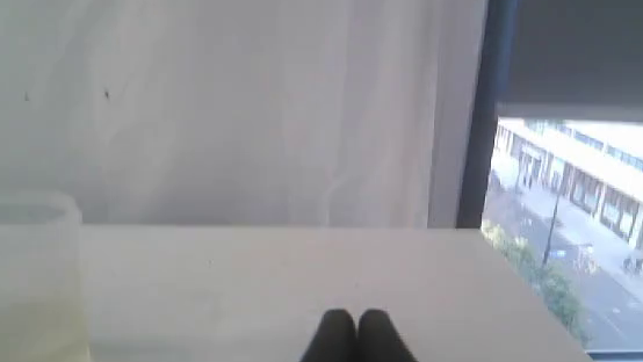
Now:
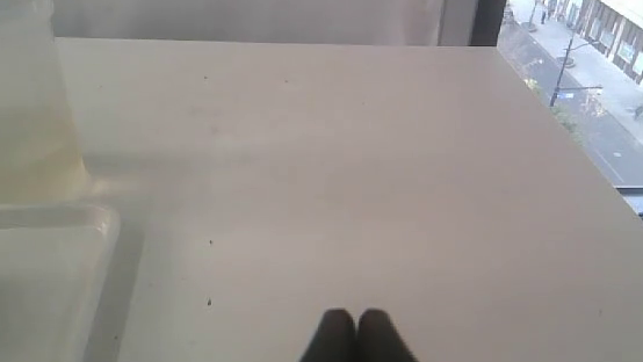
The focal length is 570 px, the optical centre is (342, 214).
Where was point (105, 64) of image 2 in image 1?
[118, 247]
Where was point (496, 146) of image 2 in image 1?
[484, 323]
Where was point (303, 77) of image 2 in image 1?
[301, 255]
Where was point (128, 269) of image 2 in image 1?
out of view
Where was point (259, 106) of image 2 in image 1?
[259, 285]
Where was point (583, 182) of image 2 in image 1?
[570, 361]
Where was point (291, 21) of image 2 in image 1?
[292, 202]
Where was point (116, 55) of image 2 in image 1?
[129, 238]
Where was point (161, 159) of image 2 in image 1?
[164, 343]
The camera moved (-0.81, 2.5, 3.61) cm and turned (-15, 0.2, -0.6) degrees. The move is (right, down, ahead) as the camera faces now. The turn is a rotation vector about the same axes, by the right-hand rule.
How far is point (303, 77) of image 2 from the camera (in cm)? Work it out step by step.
Same point in image 1: (301, 255)
Lens distortion: small
With the camera's turn undone = (301, 255) rotated by (15, -0.2, 0.6) degrees = (299, 104)
Disparity in y = 104 - 77 = 27 px
Pixels from centre = 104 - 214 = -110 px
Depth = (focal length · move down - pixels from centre · move ahead) / disparity = (570 · 2.5 - (-110) · 3.61) / 27 = (1425 - (-397.1)) / 27 = 1822.1 / 27 = 67.5 cm
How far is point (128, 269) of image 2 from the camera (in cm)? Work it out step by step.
Same point in image 1: out of view, so can't triangulate
Depth ≈ 38.3 cm
